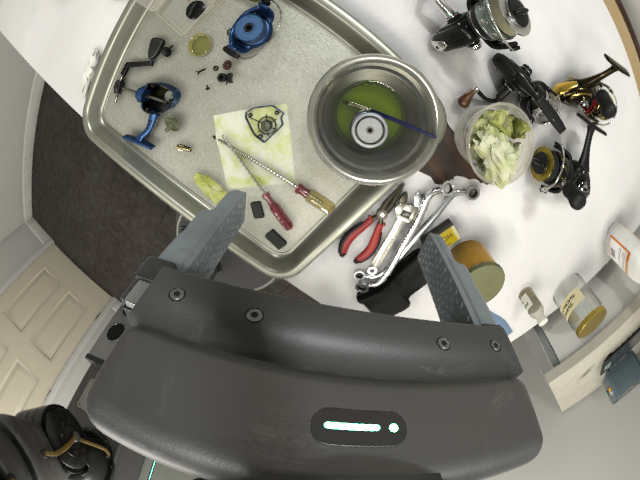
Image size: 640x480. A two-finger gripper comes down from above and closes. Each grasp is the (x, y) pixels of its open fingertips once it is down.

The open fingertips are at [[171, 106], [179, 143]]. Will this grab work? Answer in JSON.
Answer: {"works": false, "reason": "blocked"}

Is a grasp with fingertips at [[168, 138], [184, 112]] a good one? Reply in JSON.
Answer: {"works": true}

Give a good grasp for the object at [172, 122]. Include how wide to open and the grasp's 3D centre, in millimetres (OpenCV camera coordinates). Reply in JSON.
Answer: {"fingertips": [[166, 133], [183, 113]], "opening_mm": 40, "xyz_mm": [-189, -151, 277]}

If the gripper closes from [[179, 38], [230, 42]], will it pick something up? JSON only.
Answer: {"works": false, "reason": "blocked"}

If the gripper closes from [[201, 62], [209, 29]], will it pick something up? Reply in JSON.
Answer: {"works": true}

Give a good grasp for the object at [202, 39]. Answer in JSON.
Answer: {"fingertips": [[194, 65], [209, 26]]}

